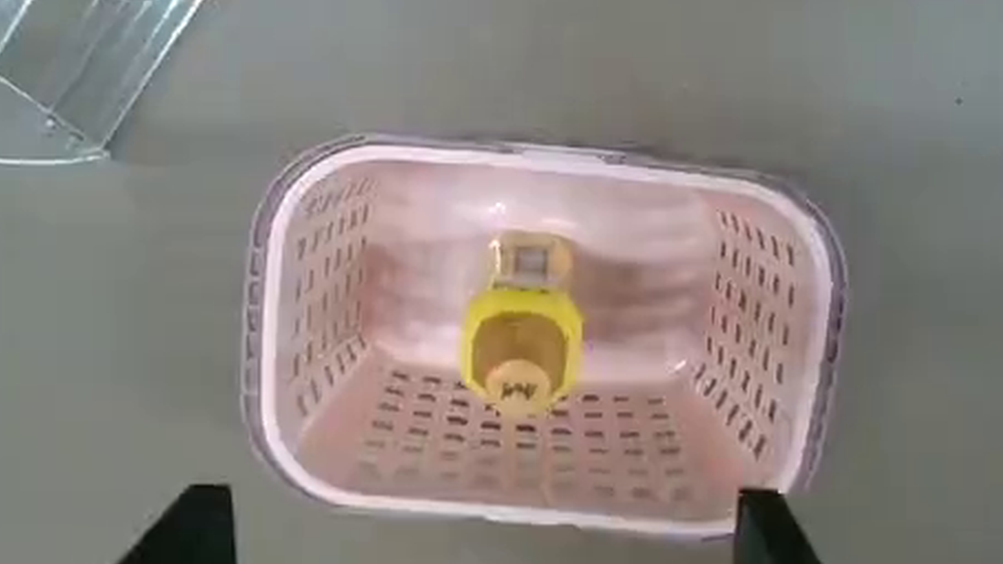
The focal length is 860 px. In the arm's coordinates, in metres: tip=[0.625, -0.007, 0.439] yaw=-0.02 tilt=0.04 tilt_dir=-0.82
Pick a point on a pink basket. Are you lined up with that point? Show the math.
Pink basket: pixel (710, 272)
Going straight down, the gripper lands at: (516, 199)
Error right in the image ≈ 0.133 m
Error up in the image ≈ -0.049 m
Image right, in the arm's axes = (cos(yaw), sin(yaw)) = (cos(-0.02), sin(-0.02)) = (1.000, -0.020)
Image up, in the arm's axes = (-sin(yaw), cos(yaw)) = (0.020, 1.000)
Move = error right × image right + error up × image up = 0.133 × (1.000, -0.020) + (-0.049) × (0.020, 1.000) = (0.132, -0.052) m
New position = tip + move = (0.625, -0.007) + (0.132, -0.052) = (0.757, -0.059) m
Length of the move = √(0.132² + (-0.052)²) = 0.142 m
Lined up (within 0.02 m)? 0.142 ≥ 0.02, so no
